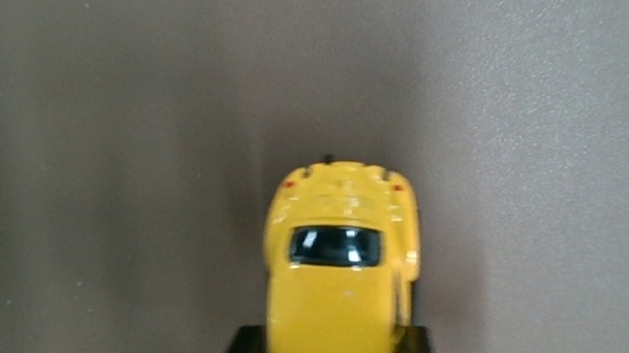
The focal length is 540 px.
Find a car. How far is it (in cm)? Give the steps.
Location: (343, 218)
Endpoints: (267, 319), (411, 319)
Apparent span = 411 − 267 = 144 px
True span ≈ 4.1 cm
Distance from the camera = focal length × true span / apparent span = 540 × 4.1 / 144 = 15.4 cm
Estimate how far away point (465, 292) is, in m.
0.174
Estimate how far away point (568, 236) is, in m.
0.170
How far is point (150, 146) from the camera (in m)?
0.178
